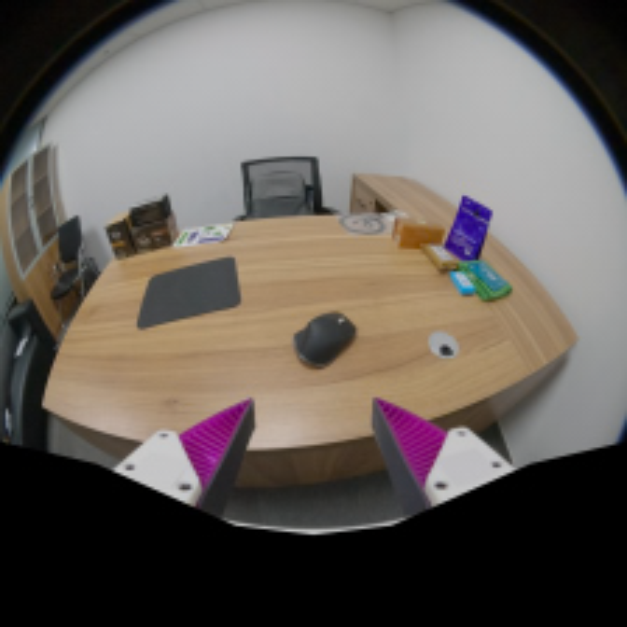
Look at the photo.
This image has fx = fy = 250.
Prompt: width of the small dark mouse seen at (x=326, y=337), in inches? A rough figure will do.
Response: Around 3 in, I'd say.

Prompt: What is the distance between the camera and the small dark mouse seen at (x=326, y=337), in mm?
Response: 391 mm or so.

